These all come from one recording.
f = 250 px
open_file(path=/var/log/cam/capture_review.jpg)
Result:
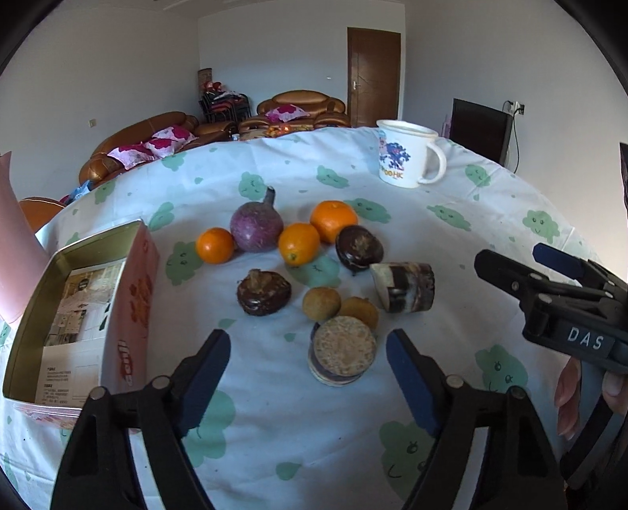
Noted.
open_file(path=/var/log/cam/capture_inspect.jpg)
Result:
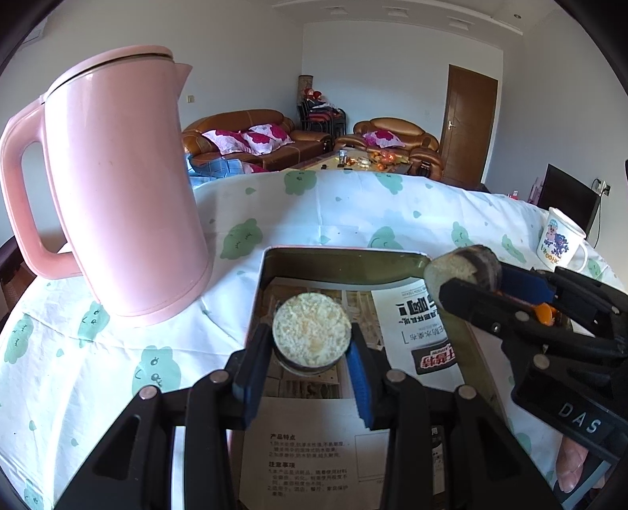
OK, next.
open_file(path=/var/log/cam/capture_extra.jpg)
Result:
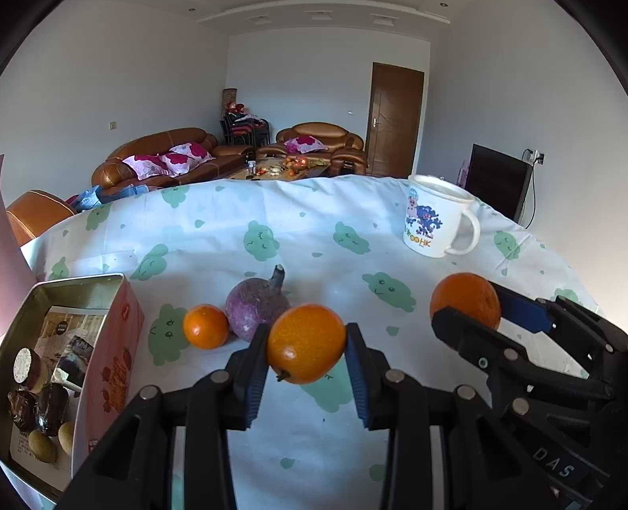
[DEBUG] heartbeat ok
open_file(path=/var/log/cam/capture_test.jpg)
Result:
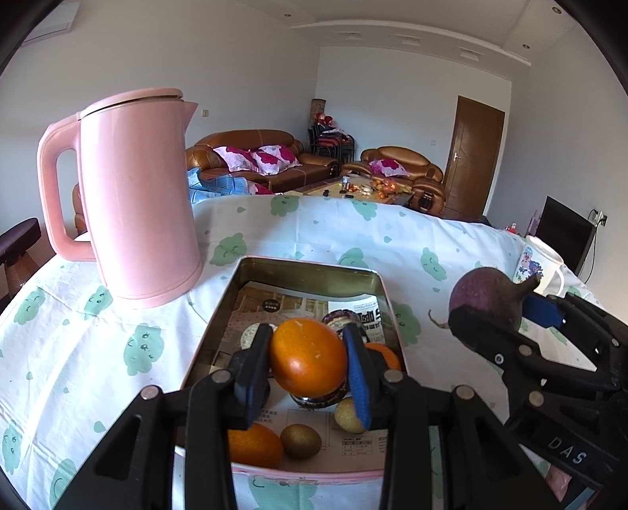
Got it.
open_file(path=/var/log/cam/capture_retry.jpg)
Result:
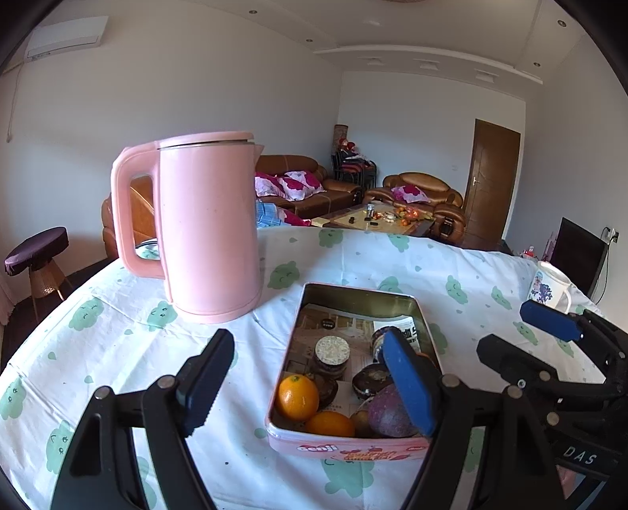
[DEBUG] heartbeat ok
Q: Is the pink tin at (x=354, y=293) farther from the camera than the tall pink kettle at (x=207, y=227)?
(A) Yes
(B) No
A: (A) Yes
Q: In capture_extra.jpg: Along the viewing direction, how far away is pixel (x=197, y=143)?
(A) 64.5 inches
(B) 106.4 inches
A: (B) 106.4 inches
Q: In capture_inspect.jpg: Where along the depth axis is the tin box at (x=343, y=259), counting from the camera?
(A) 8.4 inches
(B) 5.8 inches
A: (A) 8.4 inches
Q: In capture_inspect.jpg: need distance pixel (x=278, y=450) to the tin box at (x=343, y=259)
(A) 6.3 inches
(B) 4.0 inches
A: (A) 6.3 inches
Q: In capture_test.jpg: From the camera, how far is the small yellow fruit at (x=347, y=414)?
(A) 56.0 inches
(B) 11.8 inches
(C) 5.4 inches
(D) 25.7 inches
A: (C) 5.4 inches
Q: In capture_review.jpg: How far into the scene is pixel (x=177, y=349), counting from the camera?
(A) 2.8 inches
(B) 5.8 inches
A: (B) 5.8 inches
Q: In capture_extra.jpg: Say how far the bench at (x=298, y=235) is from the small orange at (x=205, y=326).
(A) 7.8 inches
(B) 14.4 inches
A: (A) 7.8 inches
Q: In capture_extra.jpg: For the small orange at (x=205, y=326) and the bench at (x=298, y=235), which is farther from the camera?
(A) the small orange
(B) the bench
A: (B) the bench
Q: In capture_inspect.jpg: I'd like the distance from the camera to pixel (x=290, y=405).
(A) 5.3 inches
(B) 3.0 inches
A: (A) 5.3 inches
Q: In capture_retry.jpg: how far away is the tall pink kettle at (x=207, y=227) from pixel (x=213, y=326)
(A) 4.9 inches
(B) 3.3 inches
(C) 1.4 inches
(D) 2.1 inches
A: (A) 4.9 inches
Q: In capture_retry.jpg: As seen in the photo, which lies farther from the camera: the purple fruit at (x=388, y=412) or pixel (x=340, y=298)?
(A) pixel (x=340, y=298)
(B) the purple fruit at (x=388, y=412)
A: (A) pixel (x=340, y=298)
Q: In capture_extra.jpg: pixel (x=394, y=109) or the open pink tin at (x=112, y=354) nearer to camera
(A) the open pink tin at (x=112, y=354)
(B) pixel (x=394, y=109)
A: (A) the open pink tin at (x=112, y=354)
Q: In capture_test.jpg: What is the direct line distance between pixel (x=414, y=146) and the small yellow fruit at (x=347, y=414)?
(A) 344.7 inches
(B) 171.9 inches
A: (B) 171.9 inches
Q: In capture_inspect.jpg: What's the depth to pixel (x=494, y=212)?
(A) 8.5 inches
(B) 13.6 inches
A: (B) 13.6 inches
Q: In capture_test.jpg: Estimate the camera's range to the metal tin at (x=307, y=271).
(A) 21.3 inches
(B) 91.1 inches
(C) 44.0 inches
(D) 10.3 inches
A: (D) 10.3 inches
